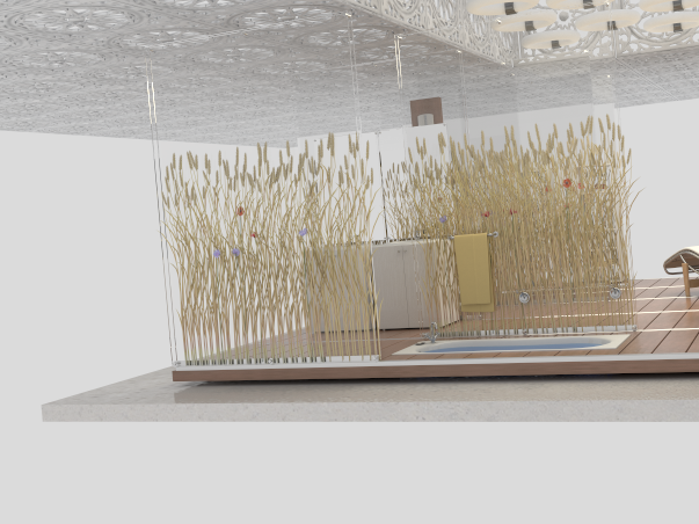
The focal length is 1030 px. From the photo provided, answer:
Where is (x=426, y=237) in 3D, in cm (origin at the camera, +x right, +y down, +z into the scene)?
(65, -21, 874)

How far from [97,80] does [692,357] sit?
6.99 metres

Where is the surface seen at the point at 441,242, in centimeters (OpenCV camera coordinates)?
(77, -16, 869)

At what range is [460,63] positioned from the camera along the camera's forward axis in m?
8.50

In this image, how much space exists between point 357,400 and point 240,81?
2.66 meters

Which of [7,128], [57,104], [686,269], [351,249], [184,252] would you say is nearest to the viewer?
[351,249]

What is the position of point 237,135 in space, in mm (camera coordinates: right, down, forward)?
(-876, -989, 7977)

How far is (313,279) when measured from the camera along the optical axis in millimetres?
7803

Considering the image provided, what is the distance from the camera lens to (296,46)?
304 inches

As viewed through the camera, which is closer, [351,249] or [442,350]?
[351,249]

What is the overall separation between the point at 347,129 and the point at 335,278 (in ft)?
3.68

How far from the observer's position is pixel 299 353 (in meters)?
7.89

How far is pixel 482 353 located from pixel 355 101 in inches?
82.5

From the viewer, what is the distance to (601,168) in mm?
8118

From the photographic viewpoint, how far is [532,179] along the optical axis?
834 centimetres

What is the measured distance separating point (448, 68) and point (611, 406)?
344 centimetres

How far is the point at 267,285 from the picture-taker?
7.96 metres

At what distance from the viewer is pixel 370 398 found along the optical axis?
710cm

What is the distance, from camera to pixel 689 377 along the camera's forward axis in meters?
6.85

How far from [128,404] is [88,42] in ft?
10.5

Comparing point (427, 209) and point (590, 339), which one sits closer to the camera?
point (590, 339)

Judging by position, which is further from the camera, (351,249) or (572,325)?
(572,325)

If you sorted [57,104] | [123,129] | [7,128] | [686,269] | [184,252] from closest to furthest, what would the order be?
[184,252], [686,269], [57,104], [7,128], [123,129]
